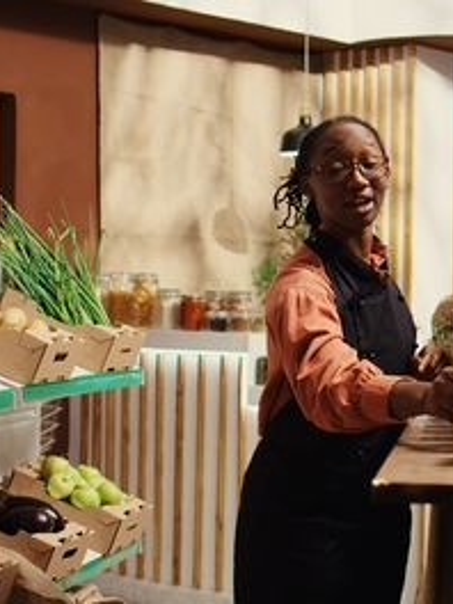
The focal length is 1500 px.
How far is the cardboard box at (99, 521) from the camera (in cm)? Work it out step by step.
Endpoints: (6, 487), (143, 533)
Physical span ≈ 36.2 cm
Apparent span = √((143 - 6)² + (533 - 487)²) = 145 px
Depth = focal length · physical span / apparent span = 1500 · 36.2 / 145 = 374.5 cm
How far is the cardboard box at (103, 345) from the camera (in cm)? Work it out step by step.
Endpoints: (75, 345), (142, 345)
Physical span ≈ 16.3 cm
Apparent span = 142 - 75 = 67 px
Depth = focal length · physical span / apparent span = 1500 · 16.3 / 67 = 364.9 cm
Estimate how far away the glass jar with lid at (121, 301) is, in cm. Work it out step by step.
Endpoints: (120, 272), (119, 324)
Physical span ≈ 23.6 cm
Apparent span = √((120 - 119)² + (324 - 272)²) = 52 px
Depth = focal length · physical span / apparent span = 1500 · 23.6 / 52 = 680.8 cm
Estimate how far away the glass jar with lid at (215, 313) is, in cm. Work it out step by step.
Endpoints: (216, 290), (216, 331)
Physical span ≈ 17.9 cm
Apparent span = 331 - 290 = 41 px
Depth = focal length · physical span / apparent span = 1500 · 17.9 / 41 = 654.9 cm
